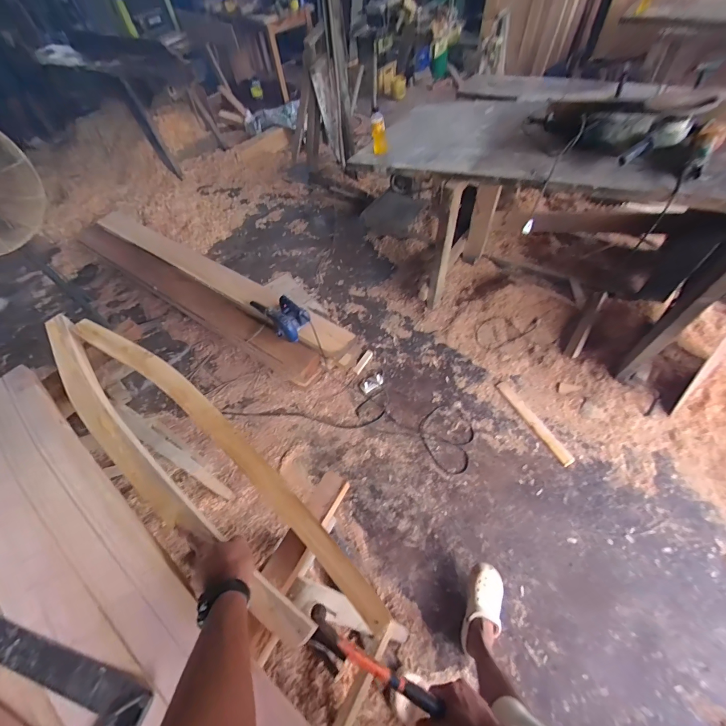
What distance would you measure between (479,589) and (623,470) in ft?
2.925

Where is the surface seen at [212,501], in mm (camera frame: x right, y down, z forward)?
(-691, 638, 1529)

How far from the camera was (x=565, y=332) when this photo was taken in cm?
196.8

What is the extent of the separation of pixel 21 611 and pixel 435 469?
1.373 m

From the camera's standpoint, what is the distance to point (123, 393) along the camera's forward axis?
109.8 centimetres

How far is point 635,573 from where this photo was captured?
1.279 meters

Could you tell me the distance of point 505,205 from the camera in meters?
2.396

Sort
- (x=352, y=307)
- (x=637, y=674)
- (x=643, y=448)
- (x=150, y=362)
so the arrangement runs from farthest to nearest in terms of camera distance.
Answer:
(x=352, y=307)
(x=643, y=448)
(x=637, y=674)
(x=150, y=362)

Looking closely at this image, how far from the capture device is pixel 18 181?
4.830 feet

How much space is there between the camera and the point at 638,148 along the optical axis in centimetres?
103.2

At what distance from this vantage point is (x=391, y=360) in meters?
1.971

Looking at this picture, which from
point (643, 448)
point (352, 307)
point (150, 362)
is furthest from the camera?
point (352, 307)

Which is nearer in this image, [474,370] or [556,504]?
[556,504]

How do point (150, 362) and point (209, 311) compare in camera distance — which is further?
point (209, 311)

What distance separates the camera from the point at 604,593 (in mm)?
1256

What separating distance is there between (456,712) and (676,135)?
5.217 feet

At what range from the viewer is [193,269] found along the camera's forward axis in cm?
222.7

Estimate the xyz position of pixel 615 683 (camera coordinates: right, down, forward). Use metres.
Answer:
(0.854, 1.086, 1.125)

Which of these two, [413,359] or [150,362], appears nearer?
[150,362]

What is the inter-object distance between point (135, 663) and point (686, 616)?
5.681ft

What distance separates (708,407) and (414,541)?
156.7 cm

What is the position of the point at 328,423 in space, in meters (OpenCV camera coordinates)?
(-0.180, 0.321, 1.756)

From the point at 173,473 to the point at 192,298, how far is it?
50.26 inches
